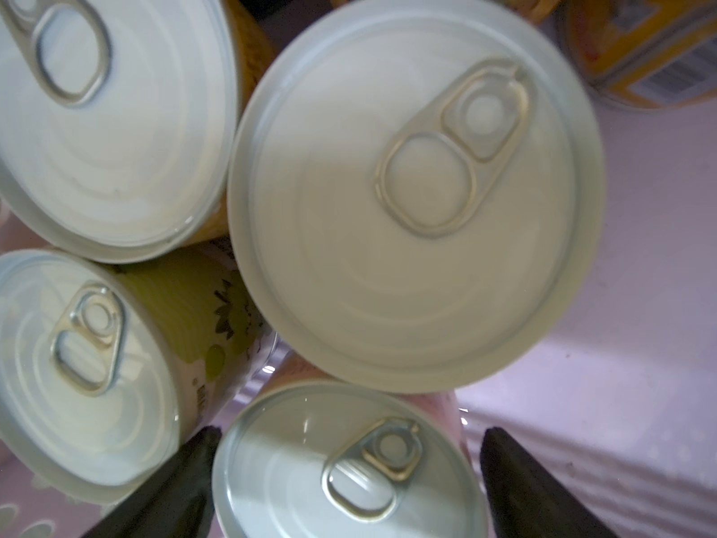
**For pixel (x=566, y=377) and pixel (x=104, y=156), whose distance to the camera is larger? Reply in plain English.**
I think pixel (x=566, y=377).

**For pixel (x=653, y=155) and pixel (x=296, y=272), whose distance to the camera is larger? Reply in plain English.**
I think pixel (x=653, y=155).

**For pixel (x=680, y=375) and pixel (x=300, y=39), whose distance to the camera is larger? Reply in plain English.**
I think pixel (x=680, y=375).

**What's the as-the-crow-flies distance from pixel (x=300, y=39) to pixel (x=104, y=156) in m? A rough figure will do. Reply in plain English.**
approx 0.06 meters

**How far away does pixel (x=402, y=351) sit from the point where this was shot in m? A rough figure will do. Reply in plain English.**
I'd say 0.07 meters.

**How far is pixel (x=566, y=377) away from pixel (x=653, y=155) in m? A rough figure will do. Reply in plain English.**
They're about 0.08 meters apart.

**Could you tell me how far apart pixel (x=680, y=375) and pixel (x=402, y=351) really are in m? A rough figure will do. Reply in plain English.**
Approximately 0.13 meters.

